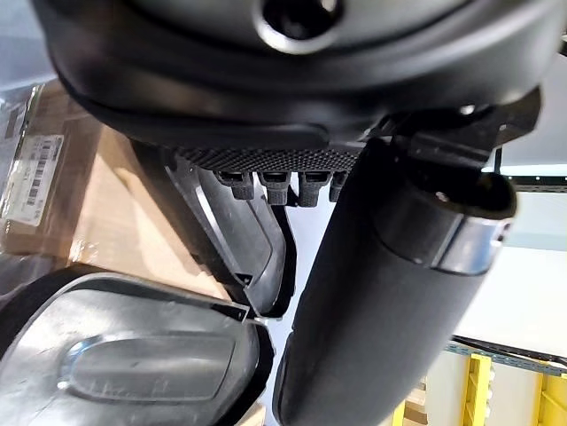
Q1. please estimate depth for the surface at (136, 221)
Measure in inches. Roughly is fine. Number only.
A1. 7

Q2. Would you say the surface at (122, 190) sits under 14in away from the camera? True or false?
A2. true

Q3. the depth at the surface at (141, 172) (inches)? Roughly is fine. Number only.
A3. 7

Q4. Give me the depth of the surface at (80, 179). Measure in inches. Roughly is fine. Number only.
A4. 7

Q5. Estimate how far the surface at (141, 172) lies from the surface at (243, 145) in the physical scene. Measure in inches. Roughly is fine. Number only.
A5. 6

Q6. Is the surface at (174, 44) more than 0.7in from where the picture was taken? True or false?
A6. true

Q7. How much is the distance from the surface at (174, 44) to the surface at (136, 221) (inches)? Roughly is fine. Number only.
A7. 7

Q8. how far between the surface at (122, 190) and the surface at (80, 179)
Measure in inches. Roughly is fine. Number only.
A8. 1

